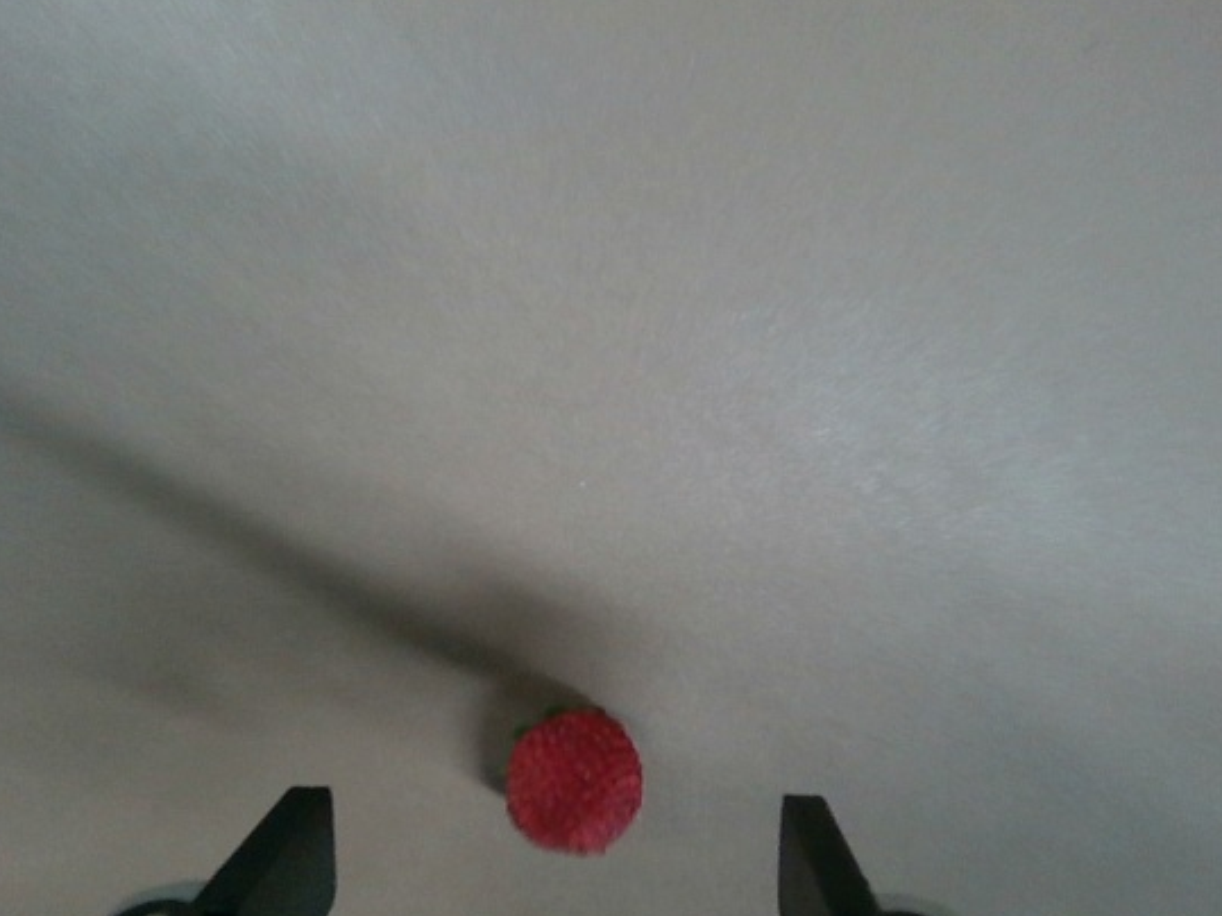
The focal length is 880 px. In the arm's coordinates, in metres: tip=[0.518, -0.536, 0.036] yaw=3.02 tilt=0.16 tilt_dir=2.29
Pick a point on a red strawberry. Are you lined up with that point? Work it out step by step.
Red strawberry: at (574, 778)
Going straight down, the gripper lands at: (552, 803)
Offset right in the image ≈ 0.005 m
Offset up in the image ≈ 0.005 m
Image right, in the arm's axes = (cos(yaw), sin(yaw)) = (cos(3.02), sin(3.02)) = (-0.993, 0.121)
Image up, in the arm's axes = (-sin(yaw), cos(yaw)) = (-0.121, -0.993)
Move = offset right · image right + offset up · image up = 0.005 · (-0.993, 0.121) + 0.005 · (-0.121, -0.993) = (-0.006, -0.004) m
Goal = tip + move = (0.518, -0.536) + (-0.006, -0.004) = (0.512, -0.540) m
Distance to move = √((-0.006)² + (-0.004)²) = 0.007 m
Lined up (within 0.02 m)? 0.007 < 0.02, so yes
